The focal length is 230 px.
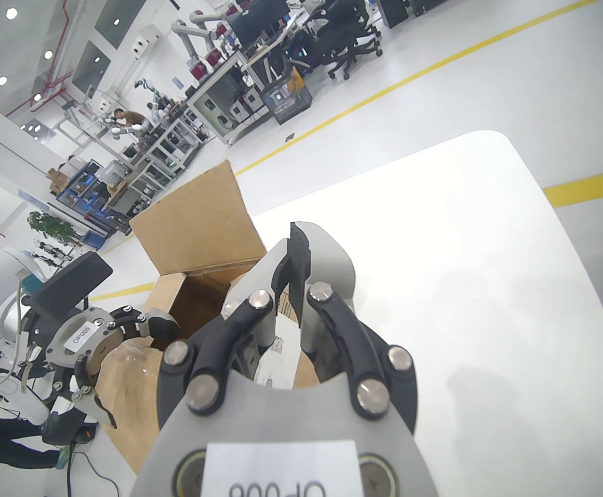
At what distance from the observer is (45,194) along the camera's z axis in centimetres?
410.7

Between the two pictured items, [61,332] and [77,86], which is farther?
[77,86]

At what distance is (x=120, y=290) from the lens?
9.729 ft

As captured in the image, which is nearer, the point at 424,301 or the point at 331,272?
the point at 331,272

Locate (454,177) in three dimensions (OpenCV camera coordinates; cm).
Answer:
(26.7, -10.4, 35.4)

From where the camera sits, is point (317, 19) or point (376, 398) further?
point (317, 19)

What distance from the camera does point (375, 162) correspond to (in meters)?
1.437

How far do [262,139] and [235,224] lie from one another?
10.008 feet

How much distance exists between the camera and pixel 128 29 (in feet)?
14.557

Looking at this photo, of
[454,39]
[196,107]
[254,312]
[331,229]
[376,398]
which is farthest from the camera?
[196,107]

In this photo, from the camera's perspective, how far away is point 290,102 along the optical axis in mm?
2717

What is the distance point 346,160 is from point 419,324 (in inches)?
60.67

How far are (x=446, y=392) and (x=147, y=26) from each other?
682.2 cm

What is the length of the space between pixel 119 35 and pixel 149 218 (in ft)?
23.265

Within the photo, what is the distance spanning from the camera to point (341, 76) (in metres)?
2.658

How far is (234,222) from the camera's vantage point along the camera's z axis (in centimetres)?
30.8

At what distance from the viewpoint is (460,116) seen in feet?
4.002

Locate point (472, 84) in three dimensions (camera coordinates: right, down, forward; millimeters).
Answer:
(1151, -997, 1307)

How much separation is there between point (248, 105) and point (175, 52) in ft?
9.471

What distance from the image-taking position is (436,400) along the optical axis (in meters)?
0.226

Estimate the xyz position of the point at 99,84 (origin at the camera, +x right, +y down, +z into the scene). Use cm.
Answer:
(-468.3, -384.4, 511.2)

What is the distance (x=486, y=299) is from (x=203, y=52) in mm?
4929

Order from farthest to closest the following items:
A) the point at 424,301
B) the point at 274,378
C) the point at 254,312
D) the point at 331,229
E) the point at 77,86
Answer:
1. the point at 77,86
2. the point at 331,229
3. the point at 424,301
4. the point at 274,378
5. the point at 254,312
